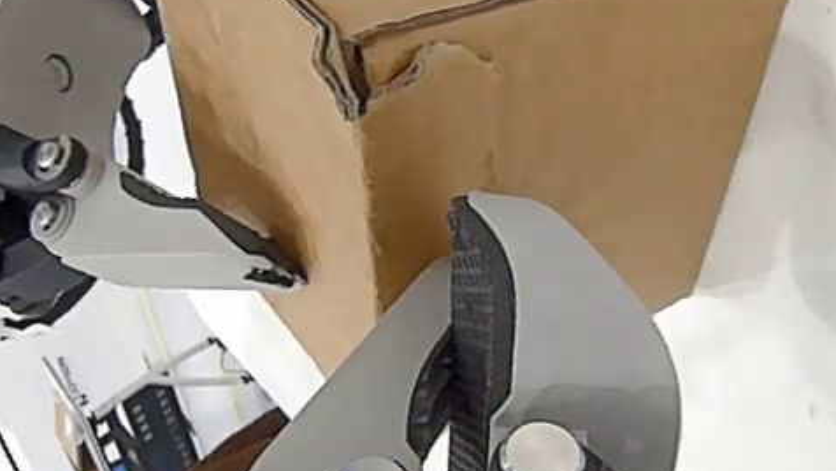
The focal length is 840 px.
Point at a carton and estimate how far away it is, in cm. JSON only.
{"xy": [494, 50], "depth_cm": 11.2}
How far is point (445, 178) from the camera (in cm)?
12.0
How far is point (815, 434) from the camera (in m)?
0.169
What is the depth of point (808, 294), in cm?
15.7
